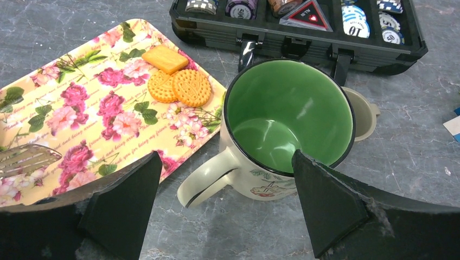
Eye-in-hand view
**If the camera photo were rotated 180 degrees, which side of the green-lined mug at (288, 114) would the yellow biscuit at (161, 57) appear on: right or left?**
right

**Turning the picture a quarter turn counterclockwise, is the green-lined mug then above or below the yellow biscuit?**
above

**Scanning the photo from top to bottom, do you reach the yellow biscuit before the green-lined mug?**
yes

